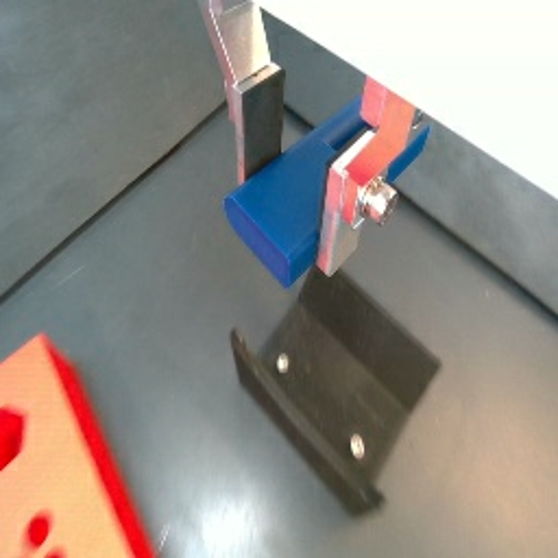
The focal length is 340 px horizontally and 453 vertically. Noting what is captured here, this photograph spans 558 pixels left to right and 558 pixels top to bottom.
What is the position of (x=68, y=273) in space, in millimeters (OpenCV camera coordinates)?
(-202, -6, 336)

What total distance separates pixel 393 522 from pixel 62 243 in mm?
355

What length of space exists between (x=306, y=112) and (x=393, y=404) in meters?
0.27

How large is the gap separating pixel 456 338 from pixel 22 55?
17.41 inches

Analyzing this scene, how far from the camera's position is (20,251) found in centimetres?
32.3

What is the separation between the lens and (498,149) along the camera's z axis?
0.214ft

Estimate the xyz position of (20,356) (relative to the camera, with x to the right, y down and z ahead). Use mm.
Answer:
(-186, 42, 249)

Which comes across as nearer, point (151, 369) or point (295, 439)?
point (295, 439)

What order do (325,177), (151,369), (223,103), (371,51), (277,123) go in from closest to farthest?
(371,51) < (325,177) < (277,123) < (151,369) < (223,103)

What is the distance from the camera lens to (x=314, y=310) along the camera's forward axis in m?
0.31

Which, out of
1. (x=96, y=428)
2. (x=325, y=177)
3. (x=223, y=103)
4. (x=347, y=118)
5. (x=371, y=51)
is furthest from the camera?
(x=223, y=103)

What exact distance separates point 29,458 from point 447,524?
29.3 centimetres

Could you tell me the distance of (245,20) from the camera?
124 millimetres

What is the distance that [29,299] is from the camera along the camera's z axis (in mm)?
325

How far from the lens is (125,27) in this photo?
356 mm

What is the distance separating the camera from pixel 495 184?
0.32 meters

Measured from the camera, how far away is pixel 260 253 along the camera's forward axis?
0.14 metres

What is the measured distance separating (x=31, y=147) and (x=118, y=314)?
147 mm

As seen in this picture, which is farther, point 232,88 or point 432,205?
point 432,205

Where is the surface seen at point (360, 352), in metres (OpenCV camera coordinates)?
(0.074, 0.045, 0.289)

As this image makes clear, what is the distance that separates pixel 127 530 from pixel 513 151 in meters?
0.25

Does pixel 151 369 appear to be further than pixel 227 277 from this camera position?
No

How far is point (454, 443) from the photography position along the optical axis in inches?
10.65
